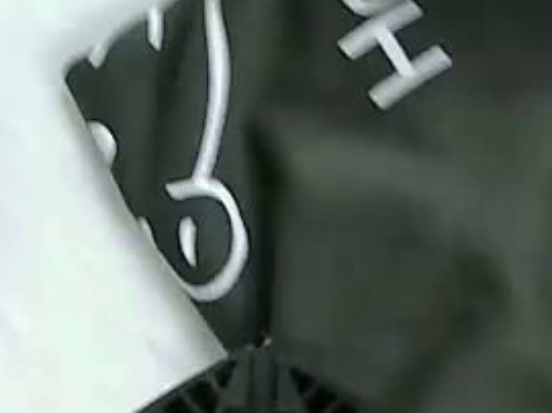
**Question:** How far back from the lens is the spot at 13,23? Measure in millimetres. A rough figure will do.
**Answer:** The camera is 222 mm from the spot at 13,23.

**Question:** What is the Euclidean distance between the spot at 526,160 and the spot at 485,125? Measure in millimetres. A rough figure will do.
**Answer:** 12 mm or so.

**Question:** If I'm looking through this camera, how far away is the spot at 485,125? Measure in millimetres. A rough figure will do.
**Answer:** I'd say 211 mm.

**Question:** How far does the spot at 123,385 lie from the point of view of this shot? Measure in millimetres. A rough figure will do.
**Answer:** 238 mm, roughly.

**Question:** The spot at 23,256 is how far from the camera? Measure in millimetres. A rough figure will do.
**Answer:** Around 233 mm.

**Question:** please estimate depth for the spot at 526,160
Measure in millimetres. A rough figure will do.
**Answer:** About 212 mm from the camera.

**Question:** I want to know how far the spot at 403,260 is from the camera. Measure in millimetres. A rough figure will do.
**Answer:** The depth is 210 mm.

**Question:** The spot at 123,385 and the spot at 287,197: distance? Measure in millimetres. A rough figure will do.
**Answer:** Close to 70 mm.

